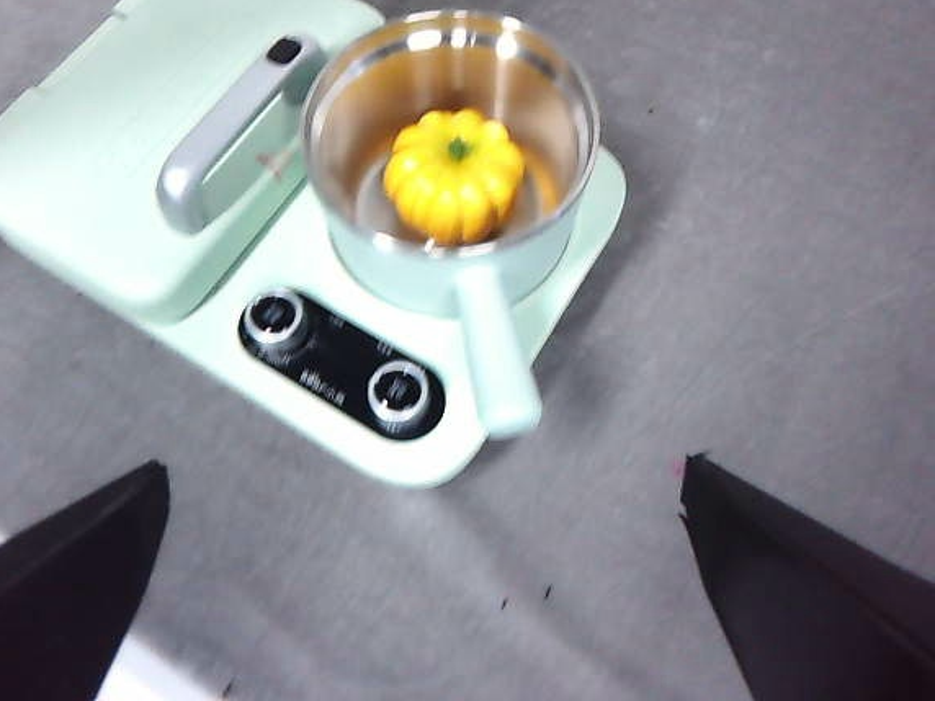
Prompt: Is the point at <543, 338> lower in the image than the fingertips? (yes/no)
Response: No.

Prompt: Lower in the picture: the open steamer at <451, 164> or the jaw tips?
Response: In the picture, the jaw tips appear lower than the open steamer at <451, 164>.

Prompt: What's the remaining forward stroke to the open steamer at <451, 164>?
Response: That'd be 0.307 meters.

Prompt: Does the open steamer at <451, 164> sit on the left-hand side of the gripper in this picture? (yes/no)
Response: No.

